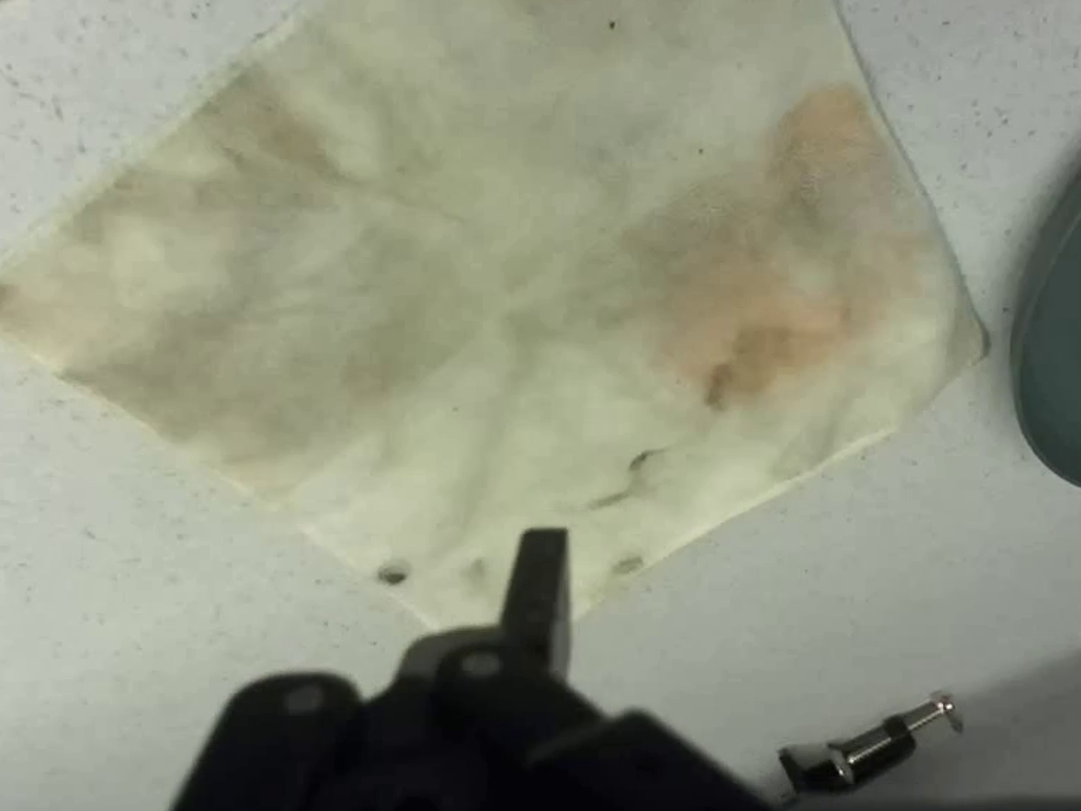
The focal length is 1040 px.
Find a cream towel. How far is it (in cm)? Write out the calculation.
Pixel: (537, 246)
Opposite edges: (248, 491), (845, 29)
Span in pixels = sqrt((845 - 248)^2 + (491 - 29)^2) = 755 px
Physical span ≈ 28.8 cm
Depth = focal length * physical span / span in pixels = 1040 * 28.8 / 755 = 39.7 cm
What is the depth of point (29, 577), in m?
0.434
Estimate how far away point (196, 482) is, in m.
0.420
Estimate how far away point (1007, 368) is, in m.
0.481
